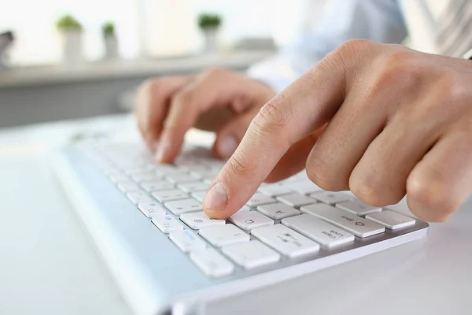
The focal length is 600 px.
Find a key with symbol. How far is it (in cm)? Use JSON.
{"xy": [344, 220], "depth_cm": 24.2}
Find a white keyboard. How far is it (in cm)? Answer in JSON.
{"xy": [253, 224], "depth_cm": 23.5}
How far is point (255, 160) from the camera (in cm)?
24.9
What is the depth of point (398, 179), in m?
0.230
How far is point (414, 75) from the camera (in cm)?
23.2
